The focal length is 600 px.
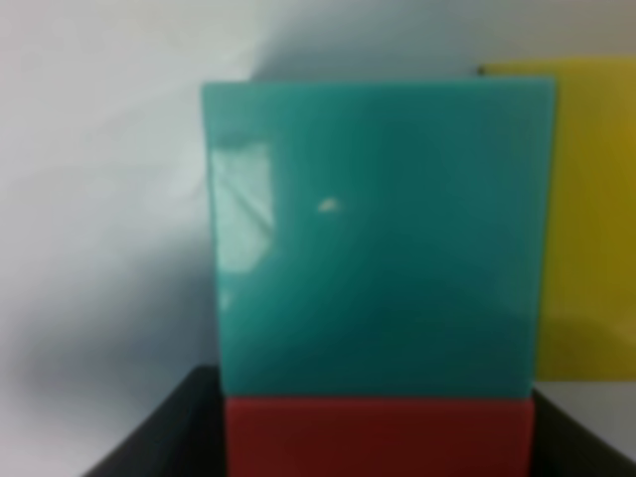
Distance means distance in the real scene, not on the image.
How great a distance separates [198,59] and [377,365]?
0.061 meters

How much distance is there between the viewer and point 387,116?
8.0 cm

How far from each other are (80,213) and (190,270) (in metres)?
0.023

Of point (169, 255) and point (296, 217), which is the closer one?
point (296, 217)

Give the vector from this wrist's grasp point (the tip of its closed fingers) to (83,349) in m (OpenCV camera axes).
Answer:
(-0.049, -0.008, 0.000)

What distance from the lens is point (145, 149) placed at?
11.1 centimetres

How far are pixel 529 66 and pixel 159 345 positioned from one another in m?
0.086

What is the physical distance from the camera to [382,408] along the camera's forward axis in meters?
0.093

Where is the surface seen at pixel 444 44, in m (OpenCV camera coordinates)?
(0.021, -0.034, 0.105)

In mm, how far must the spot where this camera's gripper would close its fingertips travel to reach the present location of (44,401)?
59

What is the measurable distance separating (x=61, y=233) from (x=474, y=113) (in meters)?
0.079

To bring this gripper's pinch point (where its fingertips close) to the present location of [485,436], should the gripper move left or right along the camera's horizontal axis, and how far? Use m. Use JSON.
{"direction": "right", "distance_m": 0.023}

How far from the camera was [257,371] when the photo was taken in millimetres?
92

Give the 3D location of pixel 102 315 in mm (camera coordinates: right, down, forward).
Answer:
(-42, 15, 119)

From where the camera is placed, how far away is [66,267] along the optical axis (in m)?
0.117

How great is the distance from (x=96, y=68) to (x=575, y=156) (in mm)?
86

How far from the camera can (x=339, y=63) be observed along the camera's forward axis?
0.107 m

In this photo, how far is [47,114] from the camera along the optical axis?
0.110 meters

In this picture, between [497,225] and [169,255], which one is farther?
[169,255]

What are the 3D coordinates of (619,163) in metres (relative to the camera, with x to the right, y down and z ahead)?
(0.053, -0.013, 0.108)

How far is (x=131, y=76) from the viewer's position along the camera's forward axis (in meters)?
0.108

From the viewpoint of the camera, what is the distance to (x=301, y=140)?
8.2 cm

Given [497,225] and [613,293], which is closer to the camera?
[497,225]

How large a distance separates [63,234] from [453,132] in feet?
0.248
